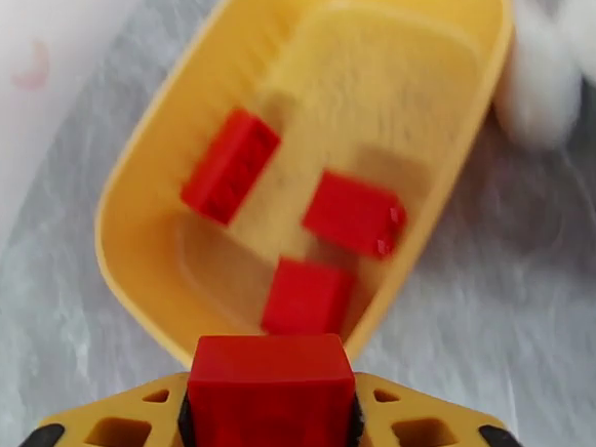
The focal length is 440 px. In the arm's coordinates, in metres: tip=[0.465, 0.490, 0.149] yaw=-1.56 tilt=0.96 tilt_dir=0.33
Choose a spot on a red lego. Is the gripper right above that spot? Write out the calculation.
Red lego: pixel (270, 381)
Spot straight below the gripper: (276, 392)
Error right in the image ≈ 0.009 m
Error up in the image ≈ 0.004 m
Image right, in the arm's axes = (cos(yaw), sin(yaw)) = (cos(-1.56), sin(-1.56)) = (0.011, -1.000)
Image up, in the arm's axes = (-sin(yaw), cos(yaw)) = (1.000, 0.011)
Move = error right × image right + error up × image up = 0.009 × (0.011, -1.000) + 0.004 × (1.000, 0.011) = (0.004, -0.009) m
Goal = tip + move = (0.465, 0.490) + (0.004, -0.009) = (0.469, 0.481) m
Length of the move = √(0.004² + (-0.009)²) = 0.010 m
Lined up (within 0.02 m)? 0.010 < 0.02, so yes
